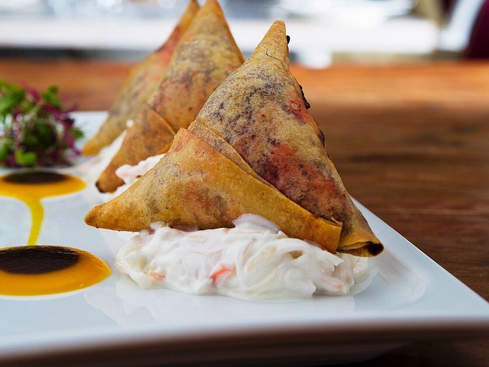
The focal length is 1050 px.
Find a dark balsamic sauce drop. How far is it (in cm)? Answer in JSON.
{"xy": [34, 259], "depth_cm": 29.6}
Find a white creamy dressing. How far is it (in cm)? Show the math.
Position in the image: (238, 262)
Edges: (118, 255), (367, 272)
Size in pixels = sqrt((367 - 118)**2 + (272 - 255)**2) = 250 px
Physical size ~ 6.6 cm
Distance from the camera = focal length * physical size / size in pixels = 1050 * 6.6 / 250 = 27.7 cm
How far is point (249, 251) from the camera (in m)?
0.276
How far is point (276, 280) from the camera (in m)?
0.270
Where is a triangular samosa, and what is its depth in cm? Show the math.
Position in the image: (207, 197)
Edges: (94, 207), (339, 224)
Size in pixels = sqrt((339 - 94)**2 + (224 - 207)**2) = 246 px
Physical size ~ 6.9 cm
Distance from the camera = focal length * physical size / size in pixels = 1050 * 6.9 / 246 = 29.5 cm
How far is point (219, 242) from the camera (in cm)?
28.3
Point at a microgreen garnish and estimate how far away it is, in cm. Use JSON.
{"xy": [27, 126], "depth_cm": 44.2}
